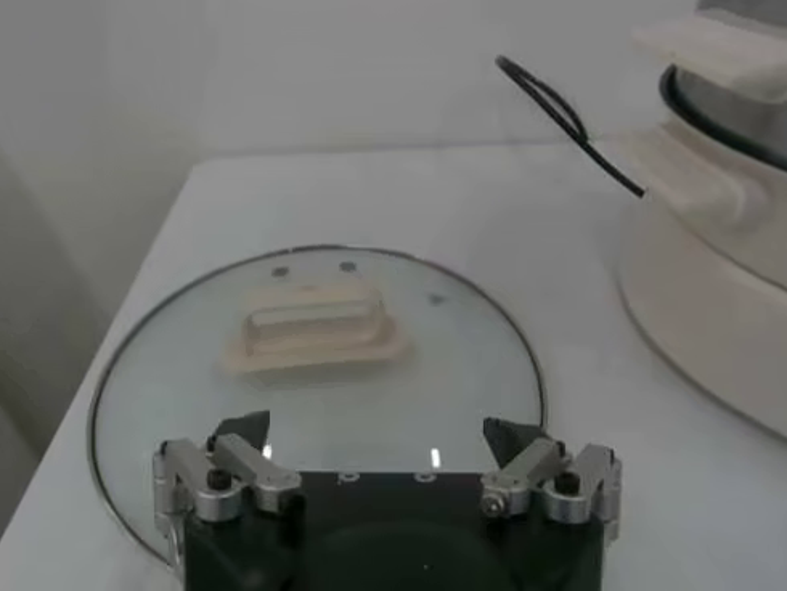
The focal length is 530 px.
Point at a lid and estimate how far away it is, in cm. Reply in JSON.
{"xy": [349, 339], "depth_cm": 32.2}
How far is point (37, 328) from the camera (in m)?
0.769
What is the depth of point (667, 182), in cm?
27.3
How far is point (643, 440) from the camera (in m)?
0.306
